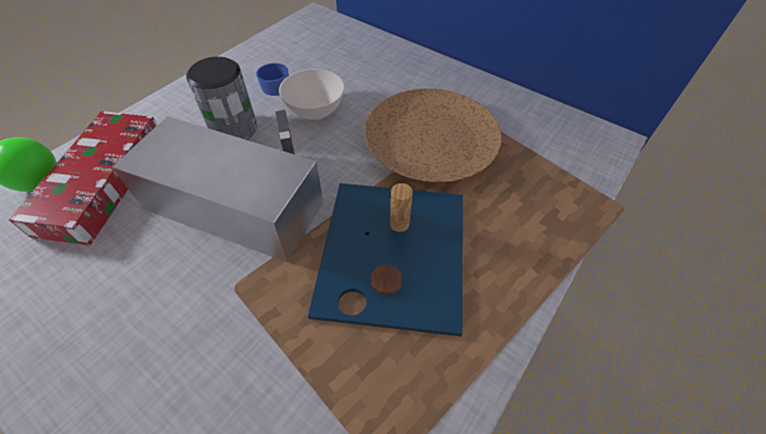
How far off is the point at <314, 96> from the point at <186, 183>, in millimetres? Approx. 301 mm.
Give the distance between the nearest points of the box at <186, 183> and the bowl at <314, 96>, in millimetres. Approx. 123 mm.
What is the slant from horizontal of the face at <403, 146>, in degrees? Approx. 0°.
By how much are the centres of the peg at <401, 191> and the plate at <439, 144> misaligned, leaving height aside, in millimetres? Approx. 173 mm.
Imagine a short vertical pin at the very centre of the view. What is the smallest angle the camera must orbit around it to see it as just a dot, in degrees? Approx. 37°.
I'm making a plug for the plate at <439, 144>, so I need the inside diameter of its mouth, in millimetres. Approx. 206 mm.
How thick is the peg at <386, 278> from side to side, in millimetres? Approx. 37 mm.
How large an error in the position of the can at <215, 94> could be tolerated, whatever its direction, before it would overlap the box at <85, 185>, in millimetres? Approx. 72 mm.
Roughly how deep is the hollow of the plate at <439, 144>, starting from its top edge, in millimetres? Approx. 20 mm.
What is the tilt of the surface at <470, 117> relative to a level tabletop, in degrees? Approx. 24°.
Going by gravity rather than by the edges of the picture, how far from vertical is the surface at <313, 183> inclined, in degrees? Approx. 0°.
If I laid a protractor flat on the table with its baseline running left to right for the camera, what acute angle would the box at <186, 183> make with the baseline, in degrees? Approx. 22°.
